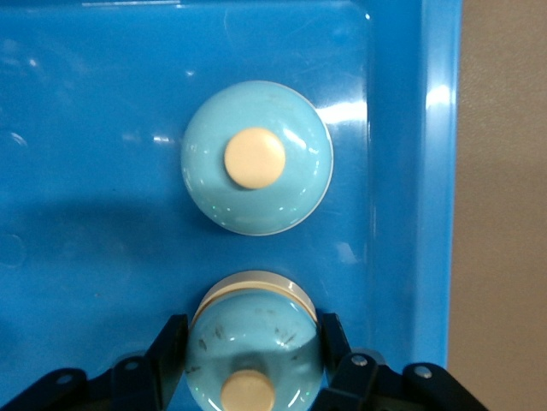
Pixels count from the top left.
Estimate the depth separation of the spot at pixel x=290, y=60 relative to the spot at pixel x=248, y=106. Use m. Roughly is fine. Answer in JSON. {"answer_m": 0.03}
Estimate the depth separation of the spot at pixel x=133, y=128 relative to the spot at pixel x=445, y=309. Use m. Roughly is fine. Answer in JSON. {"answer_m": 0.02}
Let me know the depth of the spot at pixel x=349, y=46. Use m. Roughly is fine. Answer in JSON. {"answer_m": 0.15}
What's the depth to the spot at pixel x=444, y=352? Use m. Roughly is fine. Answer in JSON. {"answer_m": 0.13}
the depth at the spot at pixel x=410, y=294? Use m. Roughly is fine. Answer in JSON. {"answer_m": 0.13}
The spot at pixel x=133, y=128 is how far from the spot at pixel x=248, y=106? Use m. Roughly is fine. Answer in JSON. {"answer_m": 0.06}
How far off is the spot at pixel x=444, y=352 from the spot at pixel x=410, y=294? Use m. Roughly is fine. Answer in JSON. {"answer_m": 0.03}
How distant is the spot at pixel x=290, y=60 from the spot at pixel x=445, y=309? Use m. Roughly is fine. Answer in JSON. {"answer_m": 0.12}
